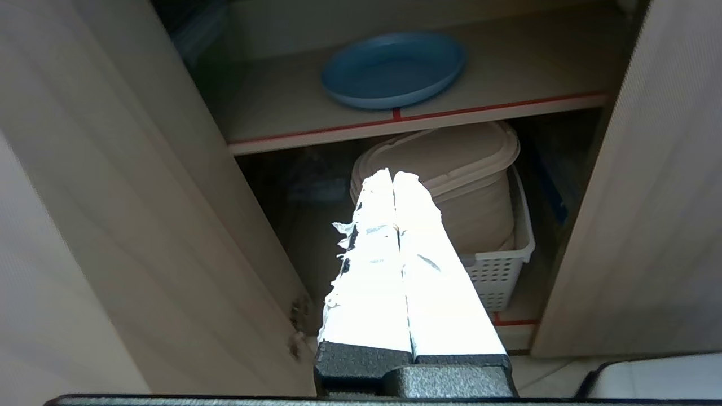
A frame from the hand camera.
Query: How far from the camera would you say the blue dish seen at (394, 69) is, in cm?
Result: 53.0cm
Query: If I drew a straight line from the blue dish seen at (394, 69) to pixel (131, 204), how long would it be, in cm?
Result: 38.8cm
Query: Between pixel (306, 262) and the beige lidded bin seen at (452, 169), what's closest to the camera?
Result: The beige lidded bin seen at (452, 169)
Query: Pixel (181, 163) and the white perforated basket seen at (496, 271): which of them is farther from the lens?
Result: The white perforated basket seen at (496, 271)
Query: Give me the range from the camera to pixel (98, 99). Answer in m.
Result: 0.278m
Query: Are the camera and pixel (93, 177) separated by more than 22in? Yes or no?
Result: No
